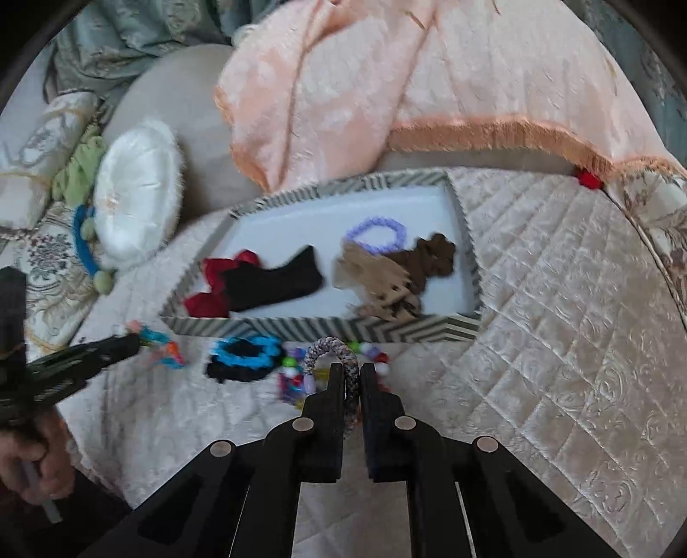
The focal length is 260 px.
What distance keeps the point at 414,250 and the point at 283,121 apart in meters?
0.358

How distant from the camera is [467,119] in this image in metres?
0.295

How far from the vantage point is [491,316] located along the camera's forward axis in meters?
0.191

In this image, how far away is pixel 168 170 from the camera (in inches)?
16.73

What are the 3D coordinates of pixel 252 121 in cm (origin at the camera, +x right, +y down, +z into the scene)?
(-16.9, -33.4, 37.4)

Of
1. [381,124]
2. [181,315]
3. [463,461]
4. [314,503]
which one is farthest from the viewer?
[381,124]

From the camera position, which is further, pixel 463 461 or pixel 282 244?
pixel 282 244

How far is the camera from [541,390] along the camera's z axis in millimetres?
140

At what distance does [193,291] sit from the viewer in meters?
0.310

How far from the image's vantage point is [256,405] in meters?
0.193

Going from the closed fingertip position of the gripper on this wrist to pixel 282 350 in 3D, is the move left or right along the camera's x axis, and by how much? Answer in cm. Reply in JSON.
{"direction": "left", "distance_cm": 5.3}

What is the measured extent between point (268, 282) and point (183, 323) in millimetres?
106

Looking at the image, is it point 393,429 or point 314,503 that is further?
point 314,503

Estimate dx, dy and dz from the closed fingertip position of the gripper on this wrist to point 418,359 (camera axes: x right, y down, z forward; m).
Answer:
(0.052, 0.003, 0.057)

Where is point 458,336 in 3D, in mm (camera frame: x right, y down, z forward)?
(81, 22, 179)

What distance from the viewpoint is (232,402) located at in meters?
0.200

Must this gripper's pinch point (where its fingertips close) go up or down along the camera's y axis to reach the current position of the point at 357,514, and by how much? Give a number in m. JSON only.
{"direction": "down", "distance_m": 0.088}

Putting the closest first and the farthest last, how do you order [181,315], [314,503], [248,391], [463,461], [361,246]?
[463,461]
[314,503]
[248,391]
[361,246]
[181,315]

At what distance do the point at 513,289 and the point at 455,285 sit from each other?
0.055 metres

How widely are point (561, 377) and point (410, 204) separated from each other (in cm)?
26.5

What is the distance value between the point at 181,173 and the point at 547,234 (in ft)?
2.179

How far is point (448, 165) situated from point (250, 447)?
1.520ft

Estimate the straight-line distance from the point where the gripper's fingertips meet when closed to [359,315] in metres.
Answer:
0.065

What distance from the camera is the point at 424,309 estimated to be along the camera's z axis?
0.693 ft

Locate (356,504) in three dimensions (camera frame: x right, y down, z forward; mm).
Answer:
(6, 120, 127)

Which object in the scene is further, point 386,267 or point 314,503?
point 386,267

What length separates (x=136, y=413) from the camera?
0.211 m
